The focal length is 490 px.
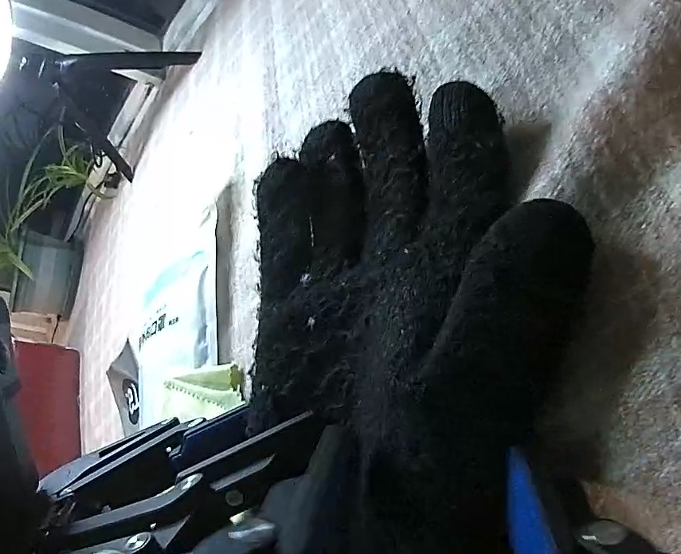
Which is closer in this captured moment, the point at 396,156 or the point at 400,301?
the point at 400,301

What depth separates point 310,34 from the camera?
11.05 inches

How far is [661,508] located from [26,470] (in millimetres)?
209

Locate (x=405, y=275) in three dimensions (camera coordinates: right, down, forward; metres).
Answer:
(0.019, 0.000, 0.140)

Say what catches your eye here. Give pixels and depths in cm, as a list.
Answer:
- potted plant (27,237): 70.1 cm

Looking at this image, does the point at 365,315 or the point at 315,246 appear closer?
the point at 365,315

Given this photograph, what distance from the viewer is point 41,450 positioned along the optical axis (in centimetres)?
51.0

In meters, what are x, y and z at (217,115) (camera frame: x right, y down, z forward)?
(-0.099, -0.126, 0.365)

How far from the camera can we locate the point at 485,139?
136 millimetres

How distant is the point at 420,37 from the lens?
0.640ft

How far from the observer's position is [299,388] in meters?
0.158

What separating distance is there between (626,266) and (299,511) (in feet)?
0.311

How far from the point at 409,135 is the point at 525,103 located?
0.040m

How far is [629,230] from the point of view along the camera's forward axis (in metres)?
0.109

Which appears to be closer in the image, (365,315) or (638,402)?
(638,402)

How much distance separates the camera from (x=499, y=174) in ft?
0.441

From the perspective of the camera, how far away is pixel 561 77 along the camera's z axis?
0.135 meters

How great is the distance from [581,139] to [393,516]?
0.381 feet
